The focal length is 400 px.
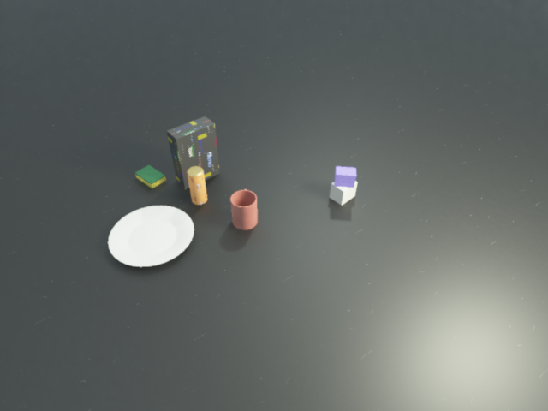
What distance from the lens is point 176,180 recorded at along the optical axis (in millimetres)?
1501

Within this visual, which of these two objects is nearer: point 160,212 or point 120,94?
point 160,212

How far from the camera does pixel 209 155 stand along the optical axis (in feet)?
4.783

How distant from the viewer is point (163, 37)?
8.392 feet

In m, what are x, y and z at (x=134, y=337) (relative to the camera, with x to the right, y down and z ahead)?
(-0.358, 0.340, 1.039)

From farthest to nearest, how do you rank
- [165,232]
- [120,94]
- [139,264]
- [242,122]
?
[120,94] > [242,122] > [165,232] > [139,264]

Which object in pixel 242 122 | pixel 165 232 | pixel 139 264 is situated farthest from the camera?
pixel 242 122

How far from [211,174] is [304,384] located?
0.839m

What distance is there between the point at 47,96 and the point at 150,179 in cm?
93.6

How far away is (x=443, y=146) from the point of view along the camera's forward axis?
1.688 metres

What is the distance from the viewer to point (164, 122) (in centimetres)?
181.2

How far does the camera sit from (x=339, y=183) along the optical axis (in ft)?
4.532

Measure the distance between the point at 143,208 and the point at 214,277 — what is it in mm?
383

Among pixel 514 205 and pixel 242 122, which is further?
pixel 242 122

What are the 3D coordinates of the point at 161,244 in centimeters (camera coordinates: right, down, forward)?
(-35.4, 12.2, 126.9)

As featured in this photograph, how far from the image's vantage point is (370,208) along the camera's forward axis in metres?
1.406

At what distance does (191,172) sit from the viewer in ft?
4.360

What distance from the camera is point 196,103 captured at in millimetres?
1940

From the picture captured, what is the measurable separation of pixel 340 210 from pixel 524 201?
66.5 cm

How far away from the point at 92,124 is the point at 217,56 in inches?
35.16

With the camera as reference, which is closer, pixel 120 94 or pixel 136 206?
pixel 136 206

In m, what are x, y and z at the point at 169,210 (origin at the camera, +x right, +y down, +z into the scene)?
(-0.355, 0.016, 1.366)

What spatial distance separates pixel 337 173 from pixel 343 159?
273 mm
